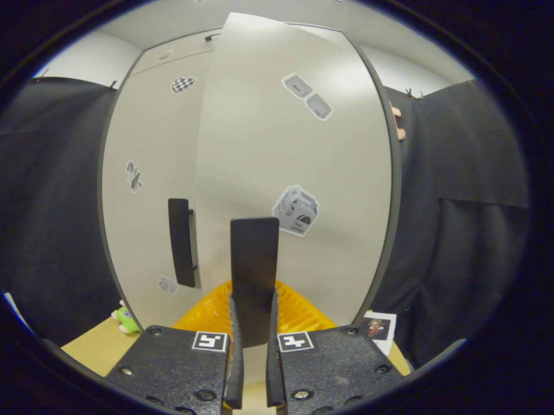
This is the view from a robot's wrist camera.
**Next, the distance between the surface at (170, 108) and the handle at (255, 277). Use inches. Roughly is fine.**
Roughly 12 inches.

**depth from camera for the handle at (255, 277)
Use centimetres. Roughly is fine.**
Around 12 centimetres.

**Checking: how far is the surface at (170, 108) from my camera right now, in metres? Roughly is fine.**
It's about 0.23 metres away.

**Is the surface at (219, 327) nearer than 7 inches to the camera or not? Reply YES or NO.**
YES

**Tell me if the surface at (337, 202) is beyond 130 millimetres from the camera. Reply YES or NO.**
YES

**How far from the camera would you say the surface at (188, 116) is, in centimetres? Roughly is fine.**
That's 23 centimetres.

